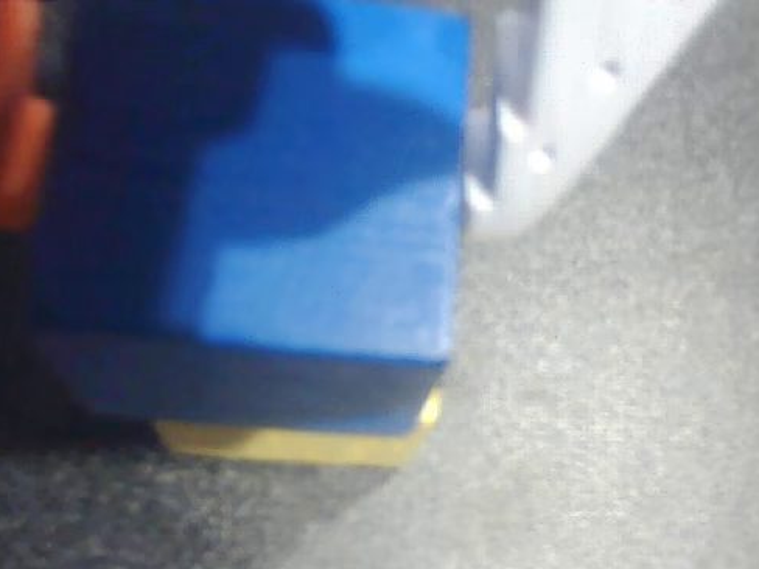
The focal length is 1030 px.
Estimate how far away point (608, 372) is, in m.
0.14
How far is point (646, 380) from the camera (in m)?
0.14
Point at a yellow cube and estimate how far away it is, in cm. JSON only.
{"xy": [302, 442], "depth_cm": 11.4}
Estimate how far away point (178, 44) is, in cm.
7.7
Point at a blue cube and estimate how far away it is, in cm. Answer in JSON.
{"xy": [255, 202], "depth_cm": 7.5}
